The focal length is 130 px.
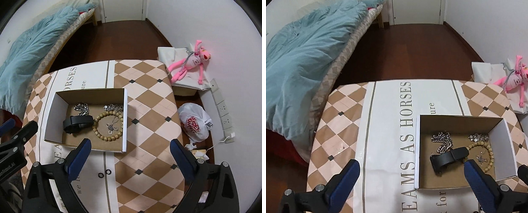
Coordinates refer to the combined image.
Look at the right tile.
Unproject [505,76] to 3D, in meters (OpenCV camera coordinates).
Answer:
(0.698, -0.227, 0.620)

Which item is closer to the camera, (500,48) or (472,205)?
(472,205)

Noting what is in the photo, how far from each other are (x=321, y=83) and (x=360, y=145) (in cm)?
30.4

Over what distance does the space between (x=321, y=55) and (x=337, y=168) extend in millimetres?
381

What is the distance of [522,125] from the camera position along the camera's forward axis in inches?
22.72

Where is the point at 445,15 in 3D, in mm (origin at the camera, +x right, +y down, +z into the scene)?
(773, -1647, 1775)

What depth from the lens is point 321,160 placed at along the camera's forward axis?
25.0 cm

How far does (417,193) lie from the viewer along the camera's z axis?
197 mm

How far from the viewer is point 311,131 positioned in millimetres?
341

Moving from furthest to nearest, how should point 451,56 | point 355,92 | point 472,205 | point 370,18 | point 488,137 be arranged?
point 451,56 > point 370,18 > point 355,92 > point 488,137 > point 472,205

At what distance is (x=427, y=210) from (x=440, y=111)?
0.223 metres

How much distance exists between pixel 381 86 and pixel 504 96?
0.391 meters

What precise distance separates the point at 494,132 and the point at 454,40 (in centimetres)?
169.4

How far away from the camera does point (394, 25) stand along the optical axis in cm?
198.4

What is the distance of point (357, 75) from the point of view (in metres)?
1.156

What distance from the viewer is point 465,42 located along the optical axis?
4.404 feet

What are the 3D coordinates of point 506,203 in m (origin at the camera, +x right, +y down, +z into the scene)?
(0.059, 0.051, 0.037)

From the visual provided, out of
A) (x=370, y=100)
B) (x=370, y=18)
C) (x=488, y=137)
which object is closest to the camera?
(x=488, y=137)

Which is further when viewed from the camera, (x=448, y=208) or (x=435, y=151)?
(x=435, y=151)

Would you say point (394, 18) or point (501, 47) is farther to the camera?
point (394, 18)

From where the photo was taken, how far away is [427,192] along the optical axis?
0.641 ft

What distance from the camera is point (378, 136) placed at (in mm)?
276

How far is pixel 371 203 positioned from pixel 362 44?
1754 mm
